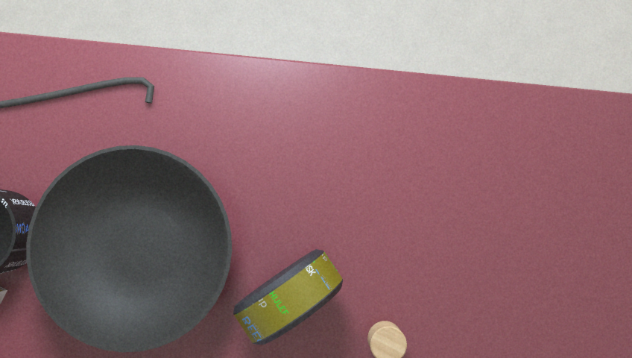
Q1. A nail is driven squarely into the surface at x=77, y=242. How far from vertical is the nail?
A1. 36 deg.

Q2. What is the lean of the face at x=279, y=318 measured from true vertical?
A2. 78 deg.

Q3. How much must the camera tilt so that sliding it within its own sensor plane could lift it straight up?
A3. 86 deg.

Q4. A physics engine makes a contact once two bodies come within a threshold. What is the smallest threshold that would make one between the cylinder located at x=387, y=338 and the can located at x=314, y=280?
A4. 2 inches.

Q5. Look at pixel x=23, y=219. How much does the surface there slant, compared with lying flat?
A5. 90 deg.

